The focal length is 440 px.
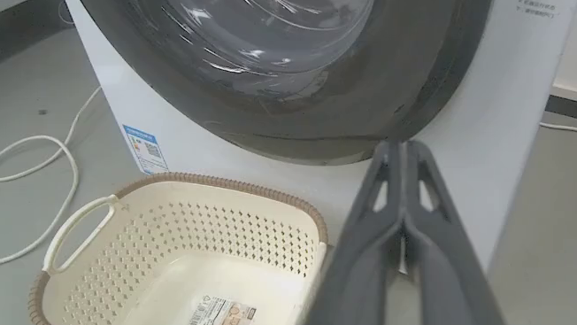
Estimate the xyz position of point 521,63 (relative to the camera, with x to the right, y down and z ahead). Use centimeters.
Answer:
(19.2, -8.2, 32.5)

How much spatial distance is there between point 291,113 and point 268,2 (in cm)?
13.5

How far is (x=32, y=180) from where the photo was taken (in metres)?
0.919

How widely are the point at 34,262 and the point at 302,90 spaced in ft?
1.838

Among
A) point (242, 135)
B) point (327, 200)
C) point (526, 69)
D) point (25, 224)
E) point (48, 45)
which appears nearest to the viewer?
point (526, 69)

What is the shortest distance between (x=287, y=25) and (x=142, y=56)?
17.7cm

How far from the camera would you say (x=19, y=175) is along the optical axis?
93.5 centimetres

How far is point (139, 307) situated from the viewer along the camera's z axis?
0.681 m

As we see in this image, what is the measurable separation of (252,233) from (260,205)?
61 millimetres

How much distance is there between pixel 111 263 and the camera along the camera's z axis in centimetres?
65.0

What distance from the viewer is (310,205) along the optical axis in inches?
22.52

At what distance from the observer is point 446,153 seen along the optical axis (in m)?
0.432

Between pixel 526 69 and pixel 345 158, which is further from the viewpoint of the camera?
pixel 345 158

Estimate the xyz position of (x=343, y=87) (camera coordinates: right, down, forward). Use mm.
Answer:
(52, -72, 410)

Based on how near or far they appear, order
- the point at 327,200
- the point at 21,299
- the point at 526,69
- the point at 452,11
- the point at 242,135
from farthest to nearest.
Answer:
1. the point at 21,299
2. the point at 327,200
3. the point at 242,135
4. the point at 526,69
5. the point at 452,11

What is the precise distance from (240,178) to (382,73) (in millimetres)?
360

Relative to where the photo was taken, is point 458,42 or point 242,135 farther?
point 242,135

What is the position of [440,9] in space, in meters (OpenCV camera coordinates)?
(0.108, -0.112, 0.294)

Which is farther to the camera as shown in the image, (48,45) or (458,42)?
(48,45)

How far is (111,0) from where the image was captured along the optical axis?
52.6 cm

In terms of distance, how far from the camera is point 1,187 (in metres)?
0.917

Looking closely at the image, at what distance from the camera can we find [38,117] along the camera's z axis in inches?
42.54

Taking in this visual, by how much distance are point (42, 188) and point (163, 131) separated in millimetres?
328
